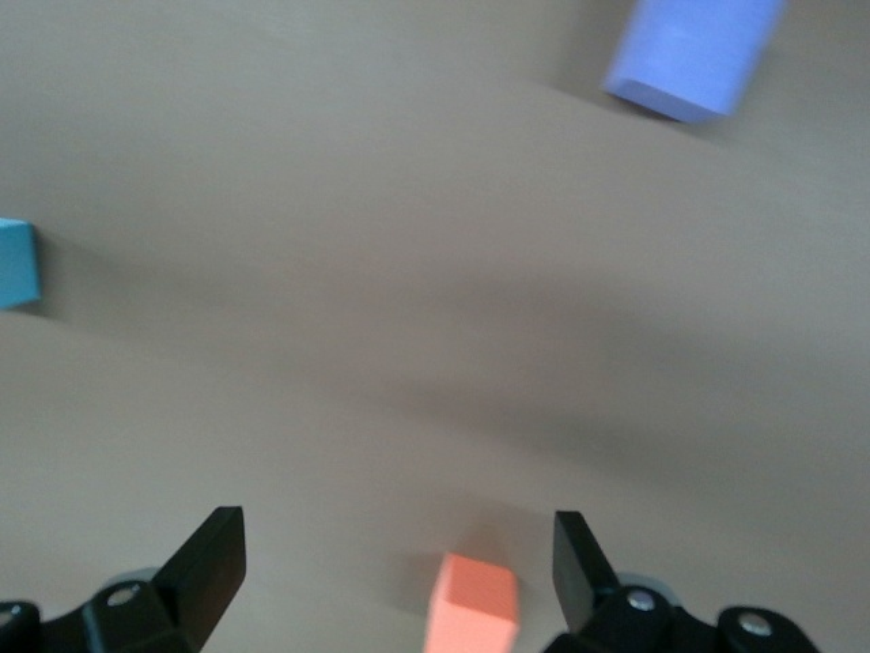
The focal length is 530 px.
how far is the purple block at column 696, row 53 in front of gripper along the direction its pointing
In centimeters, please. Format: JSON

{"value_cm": 14.5}

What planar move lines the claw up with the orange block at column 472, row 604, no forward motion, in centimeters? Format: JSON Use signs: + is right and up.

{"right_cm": 4.1, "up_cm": -19.3}

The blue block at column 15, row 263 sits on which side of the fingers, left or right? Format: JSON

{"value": "left"}

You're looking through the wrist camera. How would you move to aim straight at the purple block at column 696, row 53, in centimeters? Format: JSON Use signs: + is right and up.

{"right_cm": 15.4, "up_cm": 19.5}

